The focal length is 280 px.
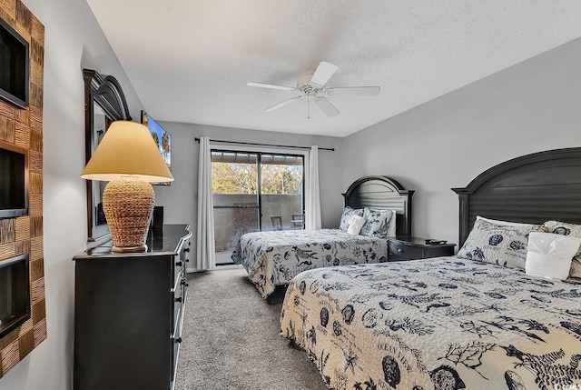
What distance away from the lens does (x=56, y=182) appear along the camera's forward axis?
131 centimetres

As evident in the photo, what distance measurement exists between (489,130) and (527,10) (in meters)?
1.28

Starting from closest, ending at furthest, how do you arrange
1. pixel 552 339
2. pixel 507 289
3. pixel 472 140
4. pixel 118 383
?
pixel 552 339 < pixel 118 383 < pixel 507 289 < pixel 472 140

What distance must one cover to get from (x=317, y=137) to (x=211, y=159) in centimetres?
211

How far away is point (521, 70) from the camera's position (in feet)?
8.64

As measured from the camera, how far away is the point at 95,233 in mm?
1772

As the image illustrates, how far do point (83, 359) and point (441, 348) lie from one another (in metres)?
1.67

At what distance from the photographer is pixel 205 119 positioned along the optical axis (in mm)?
4520

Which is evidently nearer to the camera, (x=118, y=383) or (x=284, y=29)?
(x=118, y=383)

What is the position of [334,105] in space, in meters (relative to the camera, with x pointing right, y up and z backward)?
(0.59, 1.20, -3.76)

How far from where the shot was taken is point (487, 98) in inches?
116

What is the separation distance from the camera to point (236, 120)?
4527 mm

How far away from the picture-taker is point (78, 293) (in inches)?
55.5

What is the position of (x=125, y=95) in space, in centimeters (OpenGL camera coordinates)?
(-166, 101, -285)

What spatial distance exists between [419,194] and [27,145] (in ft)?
12.8

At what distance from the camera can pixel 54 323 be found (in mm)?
1259

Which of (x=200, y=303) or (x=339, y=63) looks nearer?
(x=339, y=63)

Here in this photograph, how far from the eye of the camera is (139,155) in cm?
147

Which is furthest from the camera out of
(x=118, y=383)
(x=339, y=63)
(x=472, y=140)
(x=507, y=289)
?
(x=472, y=140)

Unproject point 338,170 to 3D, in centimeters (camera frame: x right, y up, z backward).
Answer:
(98, 50, -577)

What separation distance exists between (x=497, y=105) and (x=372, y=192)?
7.12 feet

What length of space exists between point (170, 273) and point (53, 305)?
1.61 ft

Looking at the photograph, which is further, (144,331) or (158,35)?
(158,35)
